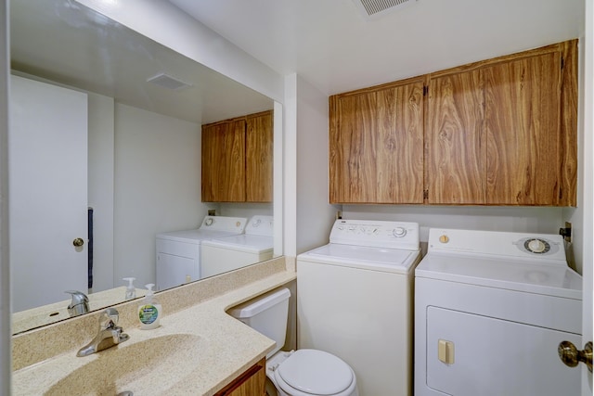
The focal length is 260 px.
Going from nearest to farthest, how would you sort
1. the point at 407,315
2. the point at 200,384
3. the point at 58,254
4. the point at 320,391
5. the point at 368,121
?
the point at 200,384, the point at 58,254, the point at 320,391, the point at 407,315, the point at 368,121

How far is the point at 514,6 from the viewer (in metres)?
1.26

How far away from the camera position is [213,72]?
149 cm

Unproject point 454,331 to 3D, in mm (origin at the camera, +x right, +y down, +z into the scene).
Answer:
(836, 710, 1394)

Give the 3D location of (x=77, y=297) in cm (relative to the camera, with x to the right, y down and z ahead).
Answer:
(-84, 38, 101)

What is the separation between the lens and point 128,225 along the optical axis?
128 centimetres

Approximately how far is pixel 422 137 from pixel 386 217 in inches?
29.9

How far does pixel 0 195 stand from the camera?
0.31m

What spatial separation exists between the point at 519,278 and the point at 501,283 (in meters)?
0.11

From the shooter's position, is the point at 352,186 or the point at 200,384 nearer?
the point at 200,384

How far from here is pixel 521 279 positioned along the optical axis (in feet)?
4.31

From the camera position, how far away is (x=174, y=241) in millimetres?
1467

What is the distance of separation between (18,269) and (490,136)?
8.15ft

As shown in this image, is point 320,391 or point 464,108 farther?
point 464,108

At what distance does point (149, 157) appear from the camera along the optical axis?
4.43 ft

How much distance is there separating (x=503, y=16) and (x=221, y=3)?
140cm

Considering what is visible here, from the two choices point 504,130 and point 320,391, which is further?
point 504,130

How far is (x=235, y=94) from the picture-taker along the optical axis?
1701 millimetres

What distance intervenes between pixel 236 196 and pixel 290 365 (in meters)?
1.13

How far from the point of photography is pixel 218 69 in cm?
149

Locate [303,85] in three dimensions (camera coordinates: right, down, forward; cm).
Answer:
(5, -86, 201)

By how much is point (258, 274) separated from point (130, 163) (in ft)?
3.23

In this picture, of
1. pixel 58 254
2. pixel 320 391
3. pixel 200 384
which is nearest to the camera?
pixel 200 384
